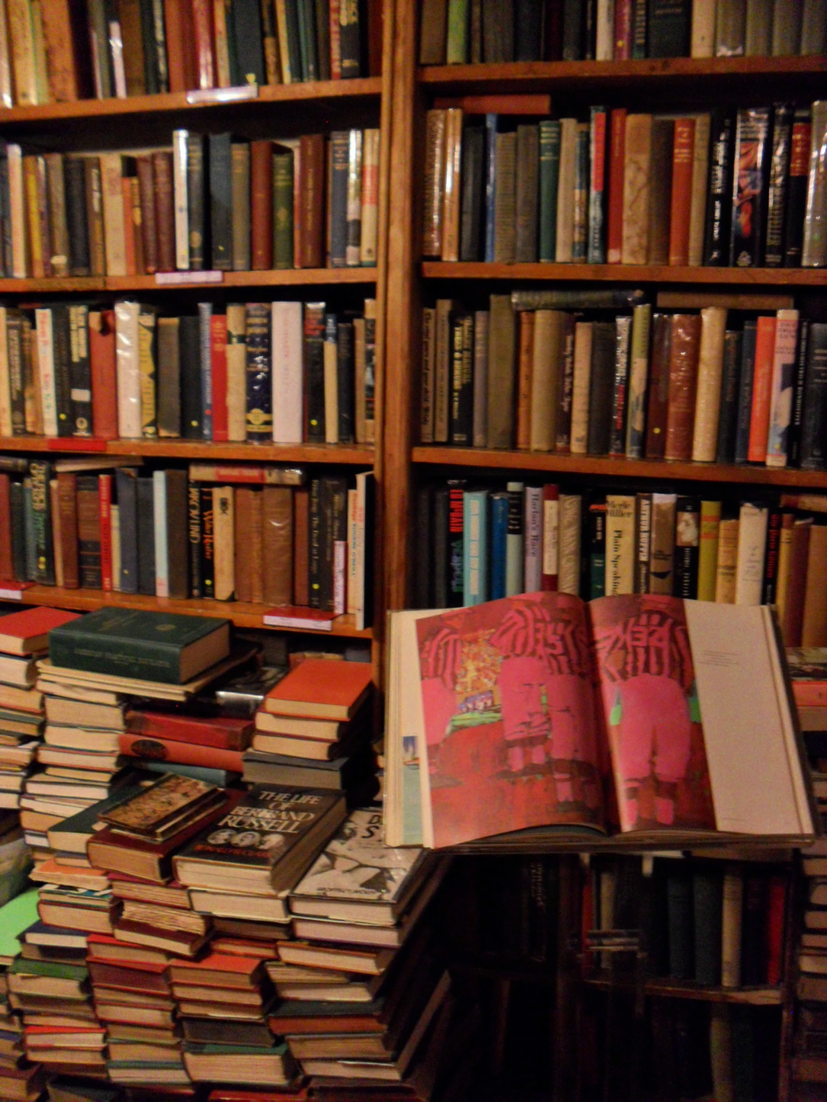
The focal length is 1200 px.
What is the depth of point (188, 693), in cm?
178.2
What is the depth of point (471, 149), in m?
1.77
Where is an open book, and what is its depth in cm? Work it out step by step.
Pixel: (591, 722)
Edge pixels: (389, 718), (796, 728)
Size in the image = sqrt((796 - 389)**2 + (728 - 718)**2) = 407 px
Actual size ~ 46.0 cm
Distance from the camera = focal length * actual size / size in the image = 1200 * 46.0 / 407 = 135.6 cm
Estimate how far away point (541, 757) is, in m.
1.32
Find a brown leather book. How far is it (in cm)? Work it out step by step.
Pixel: (681, 385)
Edge pixels: (678, 458), (686, 314)
Size in the image = sqrt((686 - 678)**2 + (458 - 314)**2) = 144 px
Actual size ~ 21.0 cm
Distance from the camera = focal length * actual size / size in the image = 1200 * 21.0 / 144 = 175.0 cm
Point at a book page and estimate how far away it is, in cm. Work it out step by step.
Pixel: (508, 718)
Edge pixels: (508, 831), (511, 597)
Size in the image = sqrt((511 - 508)**2 + (831 - 597)**2) = 234 px
Actual size ~ 26.4 cm
Distance from the camera = focal length * actual size / size in the image = 1200 * 26.4 / 234 = 135.4 cm
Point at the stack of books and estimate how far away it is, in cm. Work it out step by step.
Pixel: (360, 958)
Edge pixels: (349, 1079), (375, 810)
Size in the image = sqrt((375 - 349)**2 + (1079 - 810)**2) = 270 px
Actual size ~ 35.4 cm
Distance from the camera = focal length * actual size / size in the image = 1200 * 35.4 / 270 = 157.3 cm
